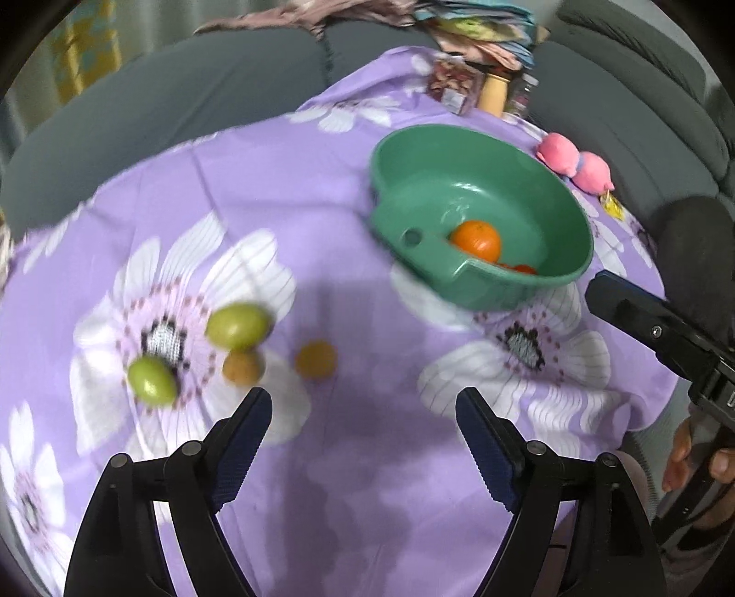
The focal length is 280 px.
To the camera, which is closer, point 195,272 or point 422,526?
point 422,526

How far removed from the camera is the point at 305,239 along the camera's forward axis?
21.6 centimetres

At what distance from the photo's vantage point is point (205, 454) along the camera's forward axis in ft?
0.214

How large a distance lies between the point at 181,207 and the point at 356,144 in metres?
0.238

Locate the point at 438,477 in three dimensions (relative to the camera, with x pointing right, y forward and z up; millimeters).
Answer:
(44, 149, -99)

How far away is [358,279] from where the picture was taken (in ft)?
0.680

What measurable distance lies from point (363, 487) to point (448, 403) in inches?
3.00

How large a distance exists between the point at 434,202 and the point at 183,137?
455 millimetres

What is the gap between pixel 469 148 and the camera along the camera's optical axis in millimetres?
257

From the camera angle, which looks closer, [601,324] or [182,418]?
[182,418]

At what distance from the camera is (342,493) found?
14.8cm

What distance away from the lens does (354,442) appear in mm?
166

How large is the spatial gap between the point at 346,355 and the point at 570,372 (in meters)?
0.194

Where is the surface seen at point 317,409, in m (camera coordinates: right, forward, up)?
(-0.032, 0.178, -0.063)

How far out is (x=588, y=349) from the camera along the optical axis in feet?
0.695

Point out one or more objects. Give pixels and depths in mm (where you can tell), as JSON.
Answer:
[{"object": "pink plush toy", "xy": [592, 174]}, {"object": "green bowl", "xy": [464, 137], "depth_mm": 249}]

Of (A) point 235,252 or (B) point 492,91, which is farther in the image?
(B) point 492,91

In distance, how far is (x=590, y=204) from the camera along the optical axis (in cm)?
40.1
